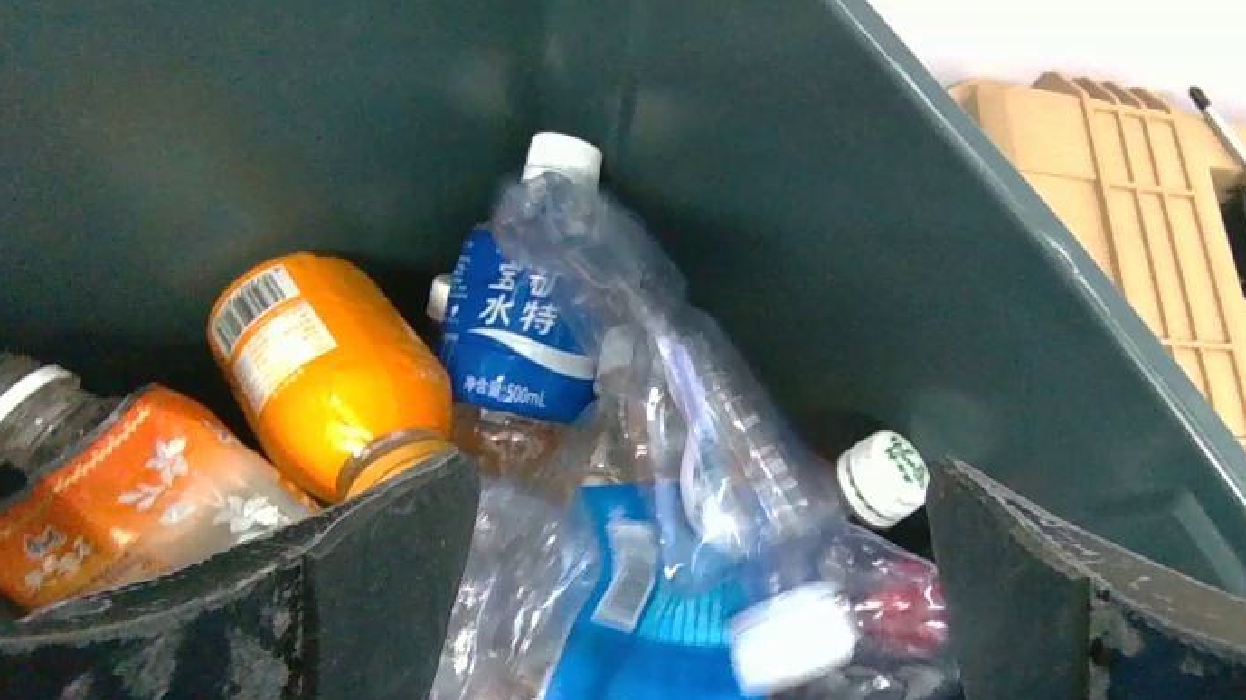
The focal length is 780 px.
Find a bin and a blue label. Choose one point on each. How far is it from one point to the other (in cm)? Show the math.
Bin: at (246, 102), depth: about 22.3 cm
Blue label: at (518, 364), depth: about 29.3 cm
Gap in the image plane: about 9.6 cm
Depth gap = 29.3 - 22.3 = 7.0 cm
Total distance = sqrt(gap in the image plane^2 + depth gap^2) = sqrt(9.6^2 + 7.0^2) = 11.9 cm
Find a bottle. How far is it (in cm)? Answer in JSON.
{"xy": [337, 378], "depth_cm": 25.0}
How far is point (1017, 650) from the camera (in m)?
0.102
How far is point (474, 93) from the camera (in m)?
0.279
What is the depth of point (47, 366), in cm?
22.4
